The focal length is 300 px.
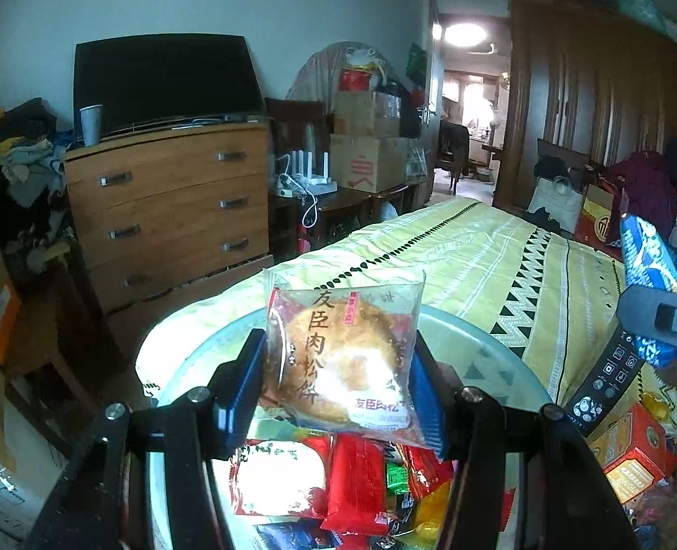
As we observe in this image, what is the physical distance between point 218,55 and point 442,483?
59.66 inches

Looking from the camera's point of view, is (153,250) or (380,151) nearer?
(153,250)

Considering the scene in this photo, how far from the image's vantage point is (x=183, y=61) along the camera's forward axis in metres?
0.844

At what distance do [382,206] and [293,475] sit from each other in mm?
1646

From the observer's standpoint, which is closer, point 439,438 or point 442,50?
point 439,438

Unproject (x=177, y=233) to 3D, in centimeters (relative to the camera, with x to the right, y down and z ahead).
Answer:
(-55.3, -13.9, 89.5)

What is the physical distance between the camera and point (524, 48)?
1.290 m

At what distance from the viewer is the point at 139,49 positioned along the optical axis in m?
0.695

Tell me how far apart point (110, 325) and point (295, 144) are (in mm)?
1284

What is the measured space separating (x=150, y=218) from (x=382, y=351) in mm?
956

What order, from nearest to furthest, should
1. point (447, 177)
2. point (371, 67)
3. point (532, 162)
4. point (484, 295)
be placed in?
1. point (484, 295)
2. point (371, 67)
3. point (532, 162)
4. point (447, 177)

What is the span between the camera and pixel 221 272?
43.44 inches

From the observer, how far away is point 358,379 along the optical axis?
3.78 inches

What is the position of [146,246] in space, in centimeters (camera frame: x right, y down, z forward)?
(-63.2, -9.1, 81.9)

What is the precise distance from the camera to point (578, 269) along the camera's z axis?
0.752 metres

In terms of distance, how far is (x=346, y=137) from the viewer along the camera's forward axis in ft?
5.008

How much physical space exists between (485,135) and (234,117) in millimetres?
4352

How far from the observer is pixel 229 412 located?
69 millimetres

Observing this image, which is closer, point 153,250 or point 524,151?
point 153,250

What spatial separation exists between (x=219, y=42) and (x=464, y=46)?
408.3 centimetres

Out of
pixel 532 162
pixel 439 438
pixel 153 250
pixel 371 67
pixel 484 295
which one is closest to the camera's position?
pixel 439 438

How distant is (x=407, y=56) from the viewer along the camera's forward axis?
6.722ft

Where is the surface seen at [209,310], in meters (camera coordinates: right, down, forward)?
(-0.216, 0.060, 0.457)
